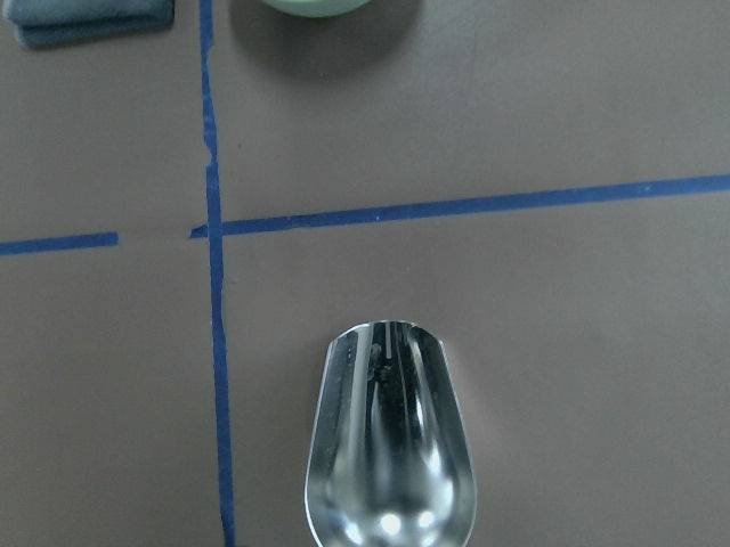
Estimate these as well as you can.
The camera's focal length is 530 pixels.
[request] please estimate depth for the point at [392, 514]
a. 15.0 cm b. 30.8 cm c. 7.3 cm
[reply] b. 30.8 cm
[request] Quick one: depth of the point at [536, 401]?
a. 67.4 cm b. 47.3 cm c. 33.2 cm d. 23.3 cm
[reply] c. 33.2 cm
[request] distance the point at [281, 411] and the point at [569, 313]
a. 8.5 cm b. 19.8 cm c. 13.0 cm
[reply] b. 19.8 cm
